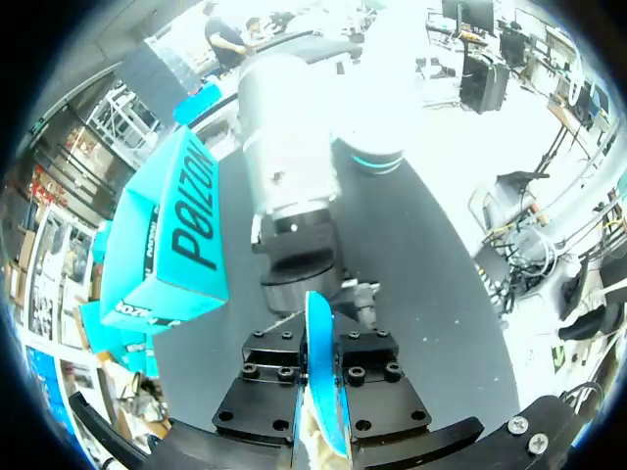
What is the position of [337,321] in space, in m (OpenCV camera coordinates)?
(0.009, 0.042, 0.103)

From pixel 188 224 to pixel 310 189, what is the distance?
233 millimetres

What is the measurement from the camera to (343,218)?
1.073ft

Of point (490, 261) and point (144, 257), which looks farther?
point (490, 261)

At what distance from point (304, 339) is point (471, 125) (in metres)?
2.05

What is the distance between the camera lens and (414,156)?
1.25 metres

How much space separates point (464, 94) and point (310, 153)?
7.279ft

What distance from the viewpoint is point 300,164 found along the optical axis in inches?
7.01

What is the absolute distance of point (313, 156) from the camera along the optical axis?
18.0 centimetres

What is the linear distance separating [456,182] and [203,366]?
1.48 m

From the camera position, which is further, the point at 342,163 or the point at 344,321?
the point at 342,163

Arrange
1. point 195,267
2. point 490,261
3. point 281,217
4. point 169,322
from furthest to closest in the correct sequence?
point 490,261 → point 169,322 → point 195,267 → point 281,217

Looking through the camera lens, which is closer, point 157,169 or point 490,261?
point 157,169

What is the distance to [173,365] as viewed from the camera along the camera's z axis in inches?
11.87

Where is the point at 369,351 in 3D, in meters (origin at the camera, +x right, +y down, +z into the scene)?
(0.020, 0.044, 0.072)

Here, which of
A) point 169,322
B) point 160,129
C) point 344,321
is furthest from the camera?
point 160,129

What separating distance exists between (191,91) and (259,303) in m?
1.63

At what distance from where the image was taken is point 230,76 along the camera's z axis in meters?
1.08

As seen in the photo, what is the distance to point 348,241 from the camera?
1.014 feet

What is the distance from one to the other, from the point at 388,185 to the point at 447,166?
3.873 feet

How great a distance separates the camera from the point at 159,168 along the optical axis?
0.42m

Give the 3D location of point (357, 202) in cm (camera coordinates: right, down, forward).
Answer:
(6.1, -6.3, 33.1)

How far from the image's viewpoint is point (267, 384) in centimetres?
6.1
